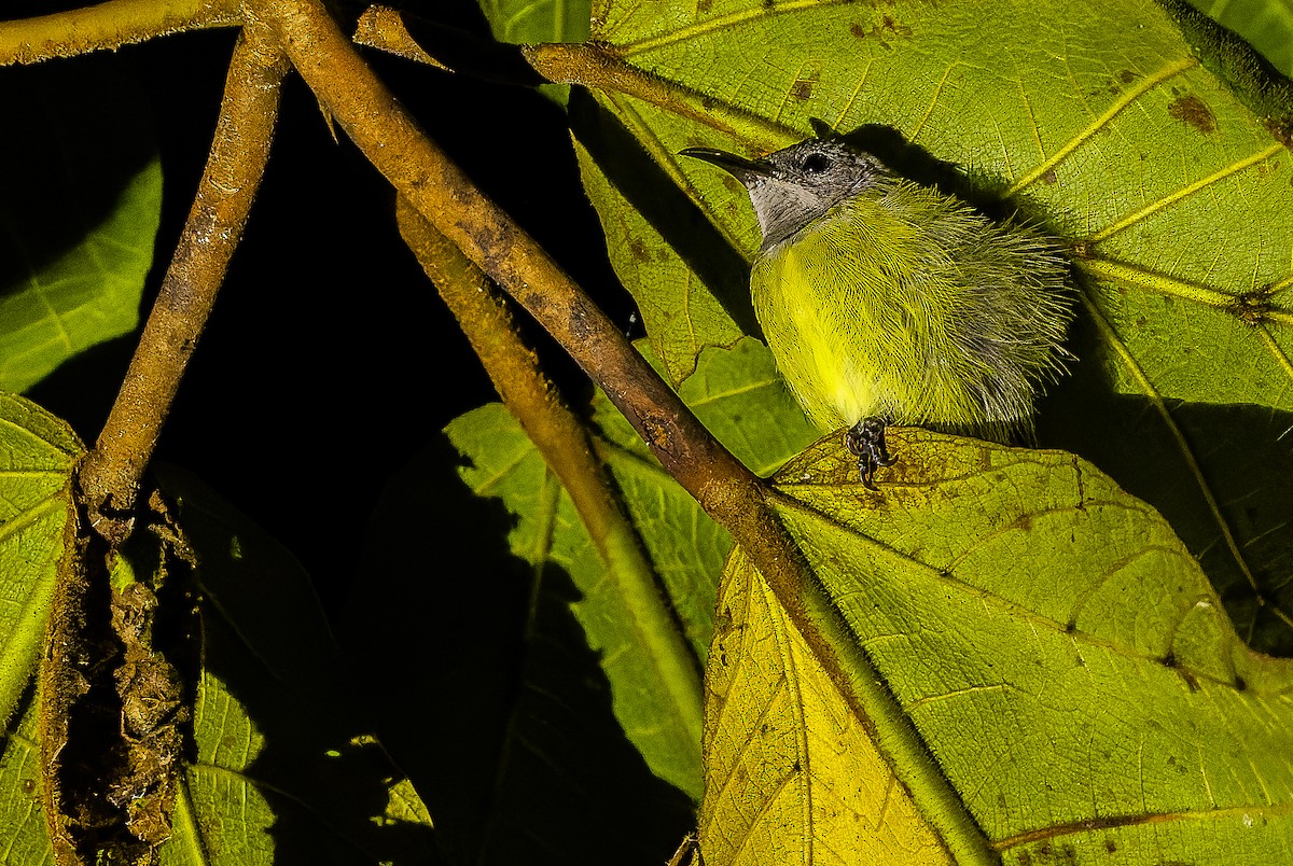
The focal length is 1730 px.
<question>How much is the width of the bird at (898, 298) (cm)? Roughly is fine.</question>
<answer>Somewhere near 5 centimeters.</answer>
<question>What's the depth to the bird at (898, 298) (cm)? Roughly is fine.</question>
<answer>I'd say 33 centimeters.</answer>
